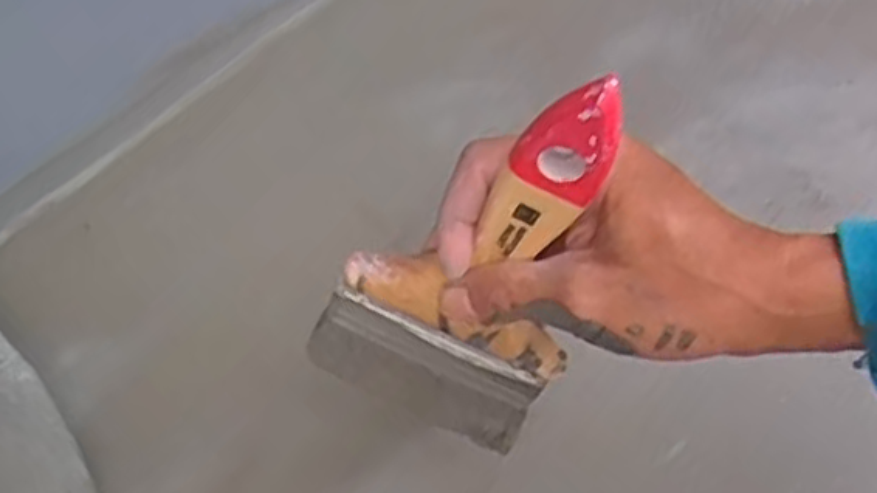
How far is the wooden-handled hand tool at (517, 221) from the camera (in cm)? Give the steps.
Edge pixels: (613, 74), (435, 425)
Real size across the view ~ 15.4 cm
Apparent size = sqrt((613 - 435)**2 + (425 - 74)**2) = 394 px
Focal length ~ 930 px
Distance = focal length * real size / apparent size = 930 * 15.4 / 394 = 36.4 cm
